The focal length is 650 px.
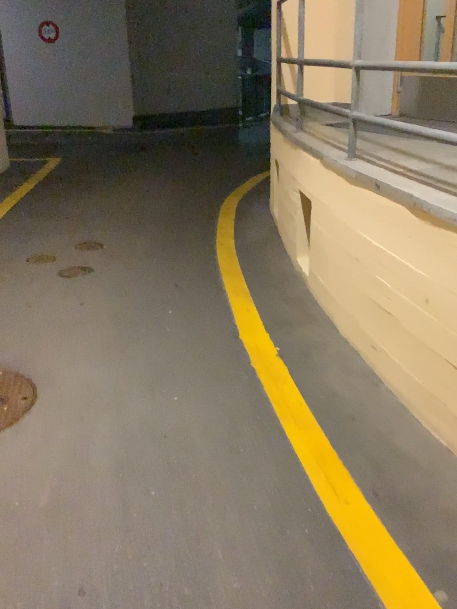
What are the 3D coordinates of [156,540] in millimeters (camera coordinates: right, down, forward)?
(-234, 770, 2105)

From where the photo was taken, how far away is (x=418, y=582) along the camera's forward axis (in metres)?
1.88

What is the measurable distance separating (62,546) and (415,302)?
163 centimetres

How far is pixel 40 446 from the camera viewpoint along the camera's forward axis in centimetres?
264

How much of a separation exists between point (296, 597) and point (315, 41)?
363 cm

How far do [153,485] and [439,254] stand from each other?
138 centimetres

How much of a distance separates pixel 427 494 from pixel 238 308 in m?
1.59

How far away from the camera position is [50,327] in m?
3.76

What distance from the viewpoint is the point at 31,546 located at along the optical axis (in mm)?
2089

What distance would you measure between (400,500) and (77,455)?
1.24 m

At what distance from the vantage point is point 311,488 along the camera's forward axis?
233 cm

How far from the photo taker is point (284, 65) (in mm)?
4638

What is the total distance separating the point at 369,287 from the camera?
10.2ft

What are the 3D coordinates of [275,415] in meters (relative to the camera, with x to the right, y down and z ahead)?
(0.20, 0.48, 2.80)

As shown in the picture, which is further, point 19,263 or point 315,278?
point 19,263

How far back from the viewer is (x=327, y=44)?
13.9 ft

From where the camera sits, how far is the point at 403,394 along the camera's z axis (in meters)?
2.82

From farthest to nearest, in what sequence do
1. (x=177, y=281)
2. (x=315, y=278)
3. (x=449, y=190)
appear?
(x=177, y=281), (x=315, y=278), (x=449, y=190)

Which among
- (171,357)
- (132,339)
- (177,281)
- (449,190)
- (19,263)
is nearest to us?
(449,190)

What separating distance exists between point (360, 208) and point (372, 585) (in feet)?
6.07

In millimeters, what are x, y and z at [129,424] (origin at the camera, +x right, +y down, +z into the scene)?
(-425, 514, 2768)

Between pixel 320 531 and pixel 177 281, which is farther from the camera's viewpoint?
pixel 177 281
